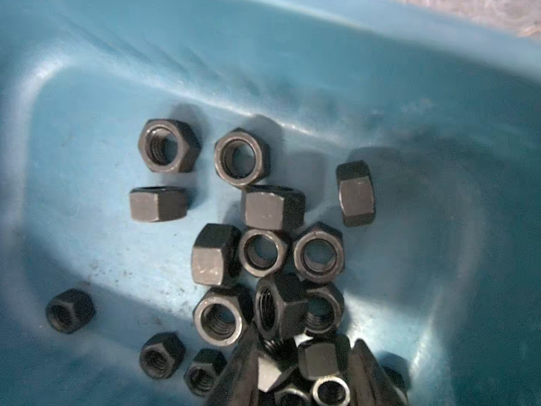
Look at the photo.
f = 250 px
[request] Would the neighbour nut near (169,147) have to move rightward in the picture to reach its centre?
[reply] Yes
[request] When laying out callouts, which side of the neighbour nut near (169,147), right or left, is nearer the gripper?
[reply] Right
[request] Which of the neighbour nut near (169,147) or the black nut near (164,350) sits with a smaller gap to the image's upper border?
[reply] The neighbour nut
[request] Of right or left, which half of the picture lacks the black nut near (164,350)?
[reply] Right
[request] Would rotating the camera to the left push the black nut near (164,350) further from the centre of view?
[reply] No
